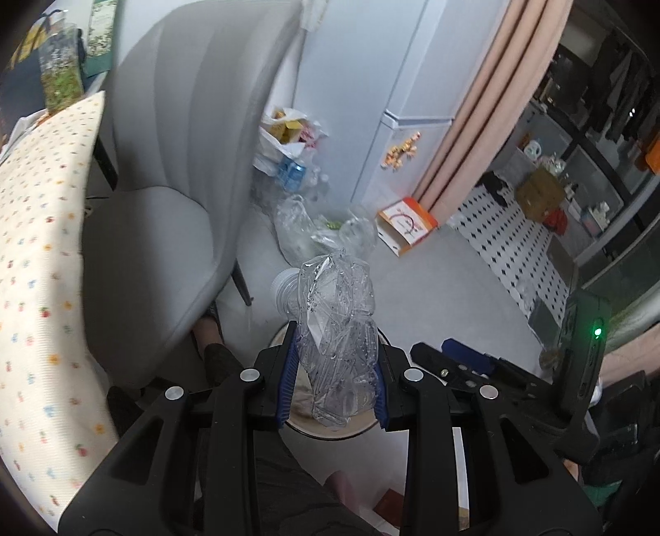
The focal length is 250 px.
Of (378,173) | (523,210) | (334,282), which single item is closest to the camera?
(334,282)

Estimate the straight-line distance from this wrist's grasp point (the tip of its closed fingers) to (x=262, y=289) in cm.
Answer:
82.2

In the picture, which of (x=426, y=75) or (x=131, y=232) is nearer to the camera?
(x=131, y=232)

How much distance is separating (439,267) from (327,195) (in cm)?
64.3

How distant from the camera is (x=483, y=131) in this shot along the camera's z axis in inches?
31.69

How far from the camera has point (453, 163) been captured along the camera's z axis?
3.250 feet

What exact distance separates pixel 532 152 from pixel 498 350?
2062 mm

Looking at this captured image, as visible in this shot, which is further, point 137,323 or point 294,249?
point 294,249

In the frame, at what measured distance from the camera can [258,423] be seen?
0.206 ft

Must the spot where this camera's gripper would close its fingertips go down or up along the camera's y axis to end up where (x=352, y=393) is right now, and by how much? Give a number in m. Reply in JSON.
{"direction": "down", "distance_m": 0.021}

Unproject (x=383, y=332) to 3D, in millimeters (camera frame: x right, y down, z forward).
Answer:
(205, 260, 925)

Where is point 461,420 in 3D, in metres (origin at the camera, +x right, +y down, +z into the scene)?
(0.041, 0.049, 0.060)

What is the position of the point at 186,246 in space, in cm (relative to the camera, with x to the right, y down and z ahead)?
(-28.6, -3.5, 44.9)

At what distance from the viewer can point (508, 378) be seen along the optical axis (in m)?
0.168

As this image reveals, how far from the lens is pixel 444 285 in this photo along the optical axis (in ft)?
3.666

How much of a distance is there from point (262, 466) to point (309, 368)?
273mm

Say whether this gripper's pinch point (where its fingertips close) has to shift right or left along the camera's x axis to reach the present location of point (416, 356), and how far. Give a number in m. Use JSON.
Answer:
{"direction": "right", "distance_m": 0.070}

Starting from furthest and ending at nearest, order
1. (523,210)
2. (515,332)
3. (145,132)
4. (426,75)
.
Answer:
(523,210)
(515,332)
(426,75)
(145,132)

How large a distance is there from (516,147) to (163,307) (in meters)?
2.902

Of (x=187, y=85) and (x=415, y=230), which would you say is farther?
(x=415, y=230)

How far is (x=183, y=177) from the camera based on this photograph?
0.491 m

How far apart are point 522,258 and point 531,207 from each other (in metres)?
0.766

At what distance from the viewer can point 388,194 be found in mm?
1049

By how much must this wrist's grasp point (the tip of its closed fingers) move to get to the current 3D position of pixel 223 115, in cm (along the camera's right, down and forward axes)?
(-15.7, -25.5, 17.5)

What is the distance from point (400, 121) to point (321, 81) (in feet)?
1.217

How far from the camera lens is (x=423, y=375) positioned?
0.076 m

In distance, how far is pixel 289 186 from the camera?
869 millimetres
